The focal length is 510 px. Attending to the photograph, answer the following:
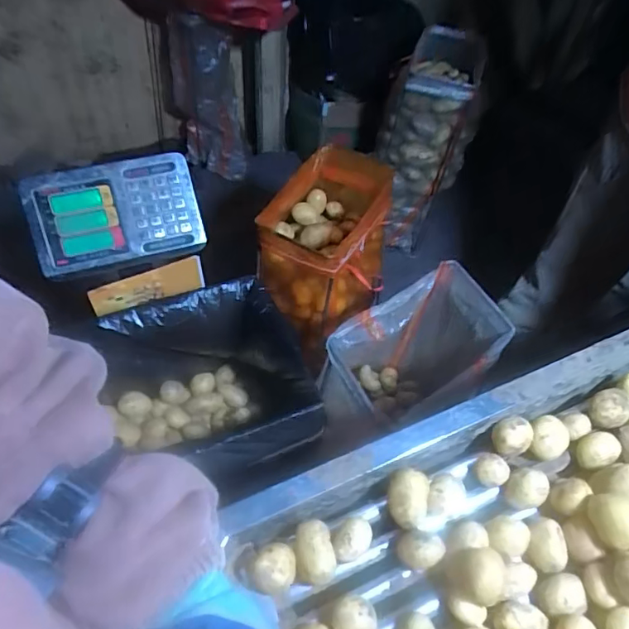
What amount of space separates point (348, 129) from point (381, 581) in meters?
1.584

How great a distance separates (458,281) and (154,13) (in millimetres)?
1723

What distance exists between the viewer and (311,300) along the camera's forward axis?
1063mm

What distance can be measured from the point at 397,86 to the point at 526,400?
1138mm

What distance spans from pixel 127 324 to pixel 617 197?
817 millimetres

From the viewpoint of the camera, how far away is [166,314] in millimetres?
770

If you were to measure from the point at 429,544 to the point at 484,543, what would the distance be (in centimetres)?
5.0

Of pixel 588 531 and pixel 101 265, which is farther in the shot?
pixel 101 265

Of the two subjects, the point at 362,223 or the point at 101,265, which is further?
the point at 362,223

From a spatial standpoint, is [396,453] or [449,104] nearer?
[396,453]

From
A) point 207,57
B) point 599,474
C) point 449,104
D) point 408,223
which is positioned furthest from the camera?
point 207,57

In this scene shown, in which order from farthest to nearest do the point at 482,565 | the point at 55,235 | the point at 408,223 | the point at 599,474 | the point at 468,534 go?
1. the point at 408,223
2. the point at 55,235
3. the point at 599,474
4. the point at 468,534
5. the point at 482,565

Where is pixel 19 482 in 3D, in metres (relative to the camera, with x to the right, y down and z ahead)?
(-0.175, 0.099, 0.304)

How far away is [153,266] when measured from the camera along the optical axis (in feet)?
2.975

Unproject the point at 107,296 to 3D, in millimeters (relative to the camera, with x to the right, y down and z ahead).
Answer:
(-371, -32, 921)

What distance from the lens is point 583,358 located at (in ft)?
1.792

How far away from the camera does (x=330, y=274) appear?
3.018 ft

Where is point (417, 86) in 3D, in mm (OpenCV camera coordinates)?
(257, -570, 1285)

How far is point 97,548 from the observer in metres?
0.321

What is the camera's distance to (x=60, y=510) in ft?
1.052

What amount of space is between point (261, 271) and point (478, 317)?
45.5 cm

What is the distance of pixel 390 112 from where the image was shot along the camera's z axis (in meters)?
1.424

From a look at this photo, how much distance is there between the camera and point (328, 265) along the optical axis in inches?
35.19
